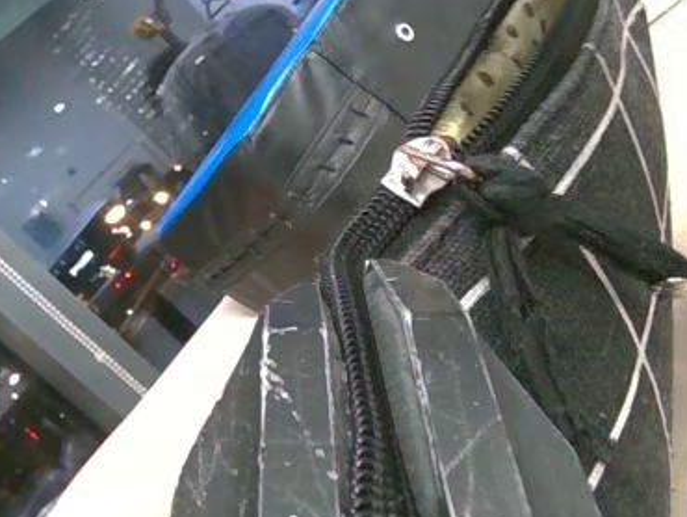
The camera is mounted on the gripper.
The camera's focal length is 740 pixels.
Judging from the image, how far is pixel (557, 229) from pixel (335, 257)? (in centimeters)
5
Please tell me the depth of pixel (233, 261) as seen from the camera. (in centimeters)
50
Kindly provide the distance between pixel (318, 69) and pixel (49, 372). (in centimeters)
62
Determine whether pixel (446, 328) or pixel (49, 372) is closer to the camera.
pixel (446, 328)
